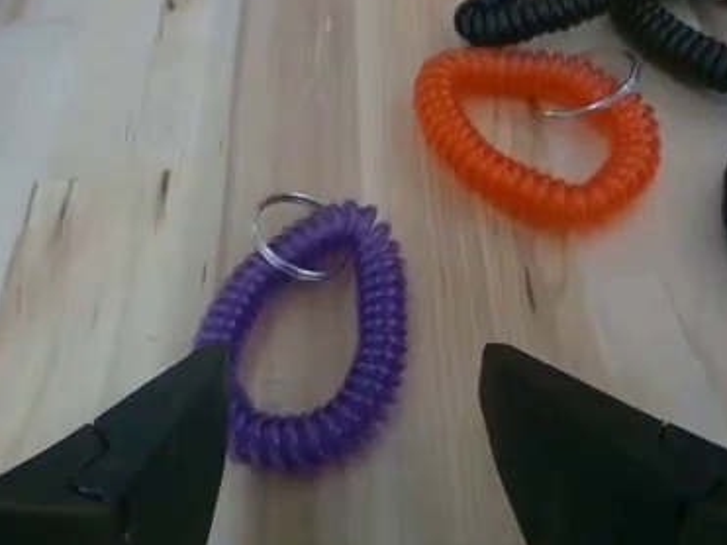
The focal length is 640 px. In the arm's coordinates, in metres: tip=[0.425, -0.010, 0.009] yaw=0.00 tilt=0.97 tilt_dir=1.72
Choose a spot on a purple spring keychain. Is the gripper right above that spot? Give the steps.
Purple spring keychain: at (318, 326)
Where the gripper would land: (369, 404)
Gap right in the picture ≈ -0.010 m
Gap up in the picture ≈ 0.021 m
Picture right, in the arm's axes = (cos(yaw), sin(yaw)) = (cos(0.00), sin(0.00)) = (1.000, 0.000)
Picture up, in the arm's axes = (-sin(yaw), cos(yaw)) = (0.000, 1.000)
Move = gap right × picture right + gap up × picture up = -0.010 × (1.000, 0.000) + 0.021 × (0.000, 1.000) = (-0.010, 0.021) m
Target = tip + move = (0.425, -0.010) + (-0.010, 0.021) = (0.415, 0.011) m
Length of the move = √((-0.010)² + 0.021²) = 0.023 m
Lined up (within 0.02 m)? 0.023 ≥ 0.02, so no
